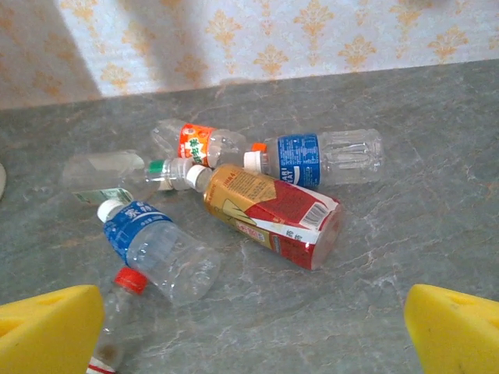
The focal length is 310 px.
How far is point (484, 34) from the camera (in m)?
0.474
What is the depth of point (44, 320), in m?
0.069
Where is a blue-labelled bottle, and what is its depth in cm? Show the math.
Location: (177, 262)
Edges: (137, 270), (173, 222)
Apparent size = √((173 − 137)² + (270 − 222)²) = 60 px
True size ≈ 5.7 cm
Depth = focal length × true size / apparent size = 310 × 5.7 / 60 = 29.4 cm
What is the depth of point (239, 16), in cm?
46.9
